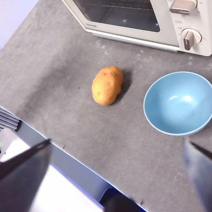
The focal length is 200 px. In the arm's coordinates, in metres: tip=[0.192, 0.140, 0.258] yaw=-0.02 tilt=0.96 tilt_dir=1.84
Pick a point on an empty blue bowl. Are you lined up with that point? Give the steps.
Empty blue bowl: at (180, 103)
Spot straight below the gripper: (172, 192)
Offset right in the image ~ 0.038 m
Offset up in the image ~ 0.161 m
Image right, in the arm's axes = (cos(yaw), sin(yaw)) = (cos(-0.02), sin(-0.02)) = (1.000, -0.020)
Image up, in the arm's axes = (-sin(yaw), cos(yaw)) = (0.020, 1.000)
Move = offset right * image right + offset up * image up = 0.038 * (1.000, -0.020) + 0.161 * (0.020, 1.000) = (0.041, 0.160) m
New position = tip + move = (0.192, 0.140) + (0.041, 0.160) = (0.233, 0.300) m
Distance to move = sqrt(0.041**2 + 0.160**2) = 0.165 m
Lined up (within 0.02 m)? 0.165 >= 0.02, so no
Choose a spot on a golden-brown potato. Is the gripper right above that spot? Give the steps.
Golden-brown potato: at (107, 85)
Spot straight below the gripper: (172, 192)
Offset right in the image ~ -0.102 m
Offset up in the image ~ 0.211 m
Image right, in the arm's axes = (cos(yaw), sin(yaw)) = (cos(-0.02), sin(-0.02)) = (1.000, -0.020)
Image up, in the arm's axes = (-sin(yaw), cos(yaw)) = (0.020, 1.000)
Move = offset right * image right + offset up * image up = -0.102 * (1.000, -0.020) + 0.211 * (0.020, 1.000) = (-0.098, 0.213) m
New position = tip + move = (0.192, 0.140) + (-0.098, 0.213) = (0.094, 0.353) m
Distance to move = sqrt((-0.098)**2 + 0.213**2) = 0.234 m
Lined up (within 0.02 m)? 0.234 >= 0.02, so no
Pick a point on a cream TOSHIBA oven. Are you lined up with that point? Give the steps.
Cream TOSHIBA oven: at (163, 20)
Spot straight below the gripper: (172, 192)
Offset right in the image ~ 0.035 m, after correcting for the viewing angle (in raw pixels, the point is left of the landing spot)
Offset up in the image ~ 0.276 m
Image right, in the arm's axes = (cos(yaw), sin(yaw)) = (cos(-0.02), sin(-0.02)) = (1.000, -0.020)
Image up, in the arm's axes = (-sin(yaw), cos(yaw)) = (0.020, 1.000)
Move = offset right * image right + offset up * image up = 0.035 * (1.000, -0.020) + 0.276 * (0.020, 1.000) = (0.041, 0.275) m
New position = tip + move = (0.192, 0.140) + (0.041, 0.275) = (0.233, 0.415) m
Distance to move = sqrt(0.041**2 + 0.275**2) = 0.278 m
Lined up (within 0.02 m)? 0.278 >= 0.02, so no
